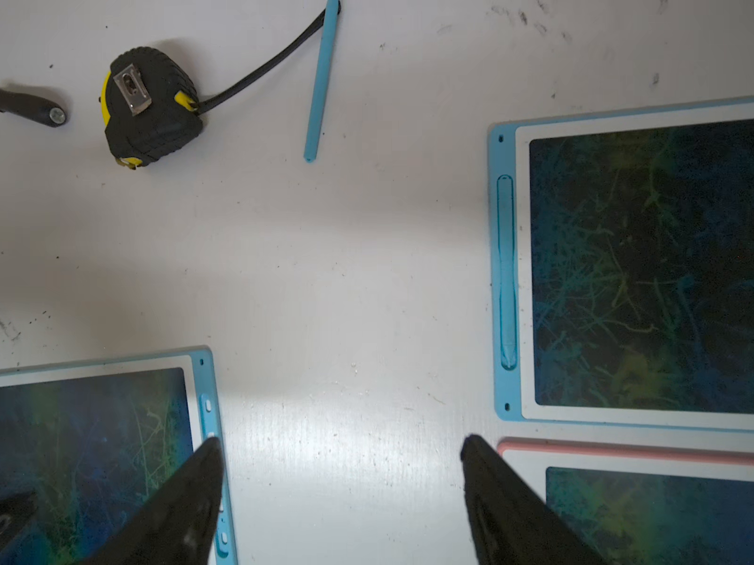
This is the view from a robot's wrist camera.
wrist image vertical delta from the tool axis to the blue stylus: Up by 11.5 cm.
hand lateral shift for the blue-edged tablet located at (638, 208): Right by 19.8 cm.
the blue-edged tablet located at (638, 208) vertical alignment error from the gripper's centerline, hand camera: Up by 3.4 cm.
L/R offset from the gripper to the blue stylus: Left by 1.0 cm.
the tape measure vert. offset from the gripper's centerline, wrist cam: Up by 8.9 cm.
the tape measure left/right from fingers: Left by 13.8 cm.
fingers to the blue stylus forward along the gripper's axis: 22.4 cm.
